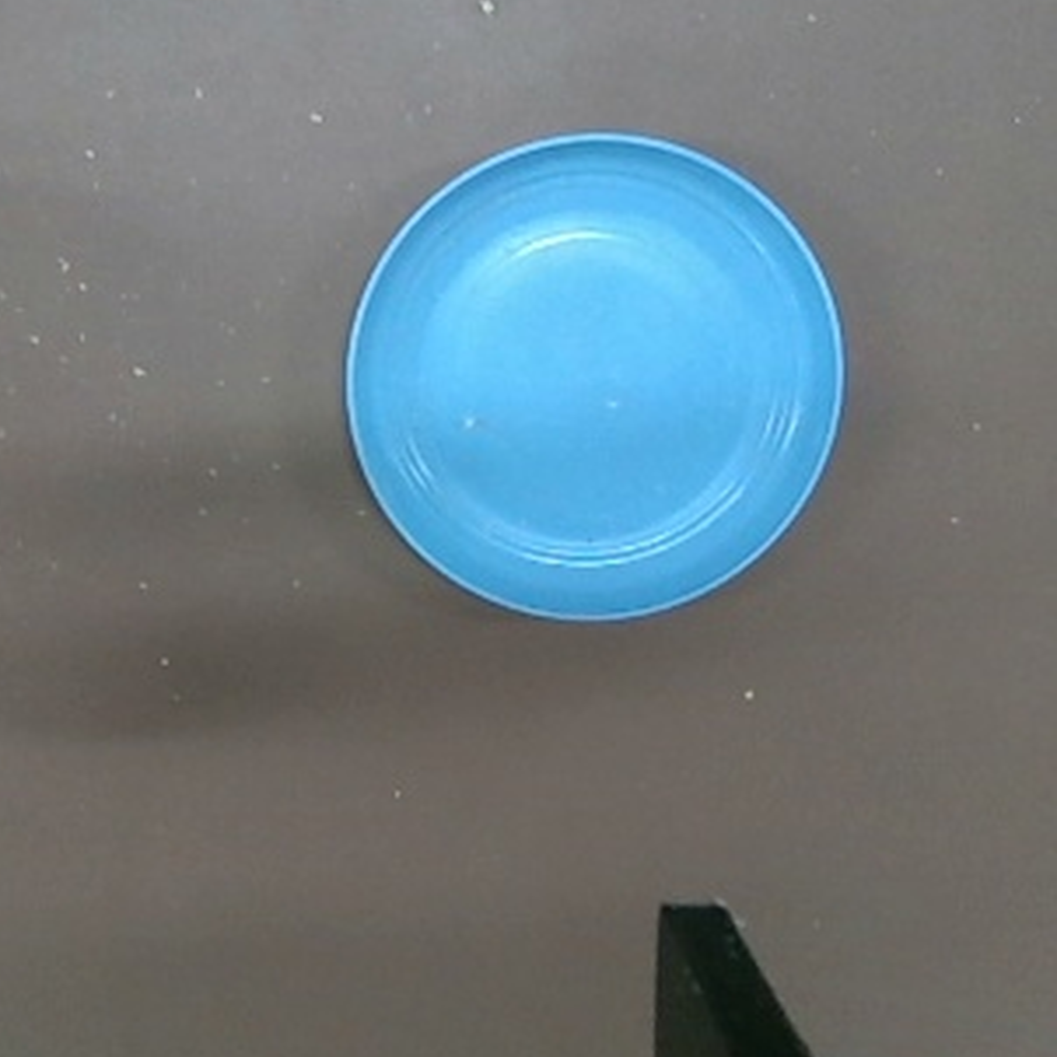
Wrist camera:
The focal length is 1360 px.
Judging by the image, how wide do you think the blue plate at [596, 337] is in millimetres? Reply in plain English.
That'd be about 199 millimeters.
